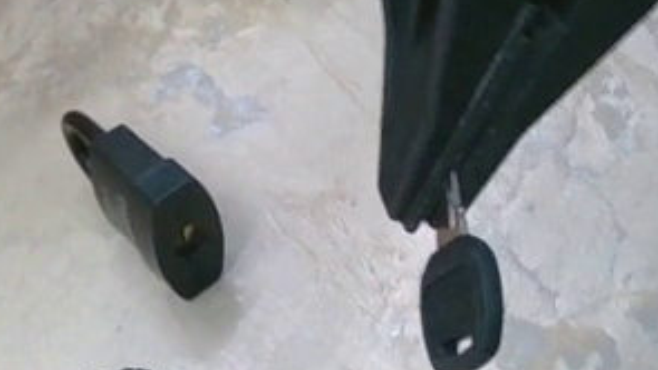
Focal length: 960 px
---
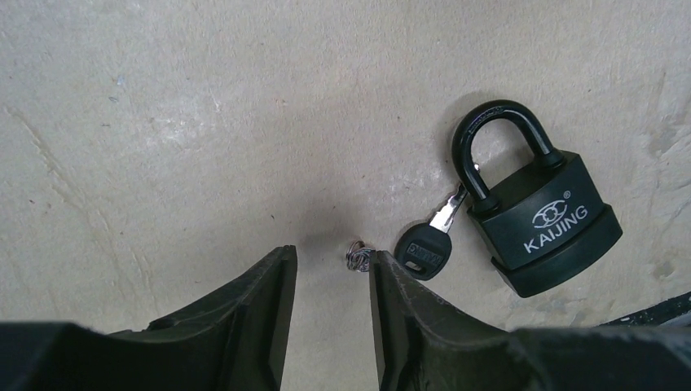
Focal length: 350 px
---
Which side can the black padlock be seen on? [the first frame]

left

